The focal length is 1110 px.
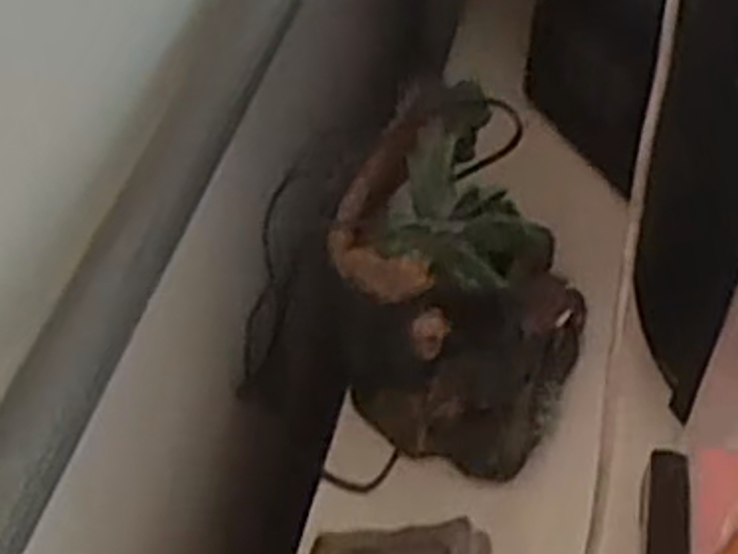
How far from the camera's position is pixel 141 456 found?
34.62 inches

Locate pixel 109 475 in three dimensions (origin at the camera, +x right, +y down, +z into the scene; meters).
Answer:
(-0.199, 0.153, 0.870)

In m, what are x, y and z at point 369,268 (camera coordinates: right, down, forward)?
(0.000, -0.005, 0.659)

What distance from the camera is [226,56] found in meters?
0.572

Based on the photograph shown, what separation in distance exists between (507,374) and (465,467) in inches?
2.83

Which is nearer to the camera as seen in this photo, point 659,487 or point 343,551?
point 343,551

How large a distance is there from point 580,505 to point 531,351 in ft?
0.353

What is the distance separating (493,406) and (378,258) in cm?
15.5

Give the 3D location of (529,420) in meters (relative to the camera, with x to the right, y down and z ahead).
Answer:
(0.109, 0.097, 0.746)

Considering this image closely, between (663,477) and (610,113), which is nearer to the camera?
(663,477)

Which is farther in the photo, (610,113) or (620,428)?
(610,113)

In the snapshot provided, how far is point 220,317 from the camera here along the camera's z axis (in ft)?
2.912

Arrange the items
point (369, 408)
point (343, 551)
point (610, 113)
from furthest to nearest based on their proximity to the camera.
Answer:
point (610, 113) > point (369, 408) > point (343, 551)

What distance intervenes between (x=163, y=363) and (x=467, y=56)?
0.397 m

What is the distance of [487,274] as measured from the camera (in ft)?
2.038

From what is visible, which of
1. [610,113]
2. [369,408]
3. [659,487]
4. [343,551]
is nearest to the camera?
[343,551]

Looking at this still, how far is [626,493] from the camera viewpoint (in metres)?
0.726

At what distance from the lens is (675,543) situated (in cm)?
70.9

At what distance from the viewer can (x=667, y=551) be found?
708 millimetres

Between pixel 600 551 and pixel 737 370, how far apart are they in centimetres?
14.9

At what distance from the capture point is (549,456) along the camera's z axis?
747mm

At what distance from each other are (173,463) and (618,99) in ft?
1.498

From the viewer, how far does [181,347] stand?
884 mm
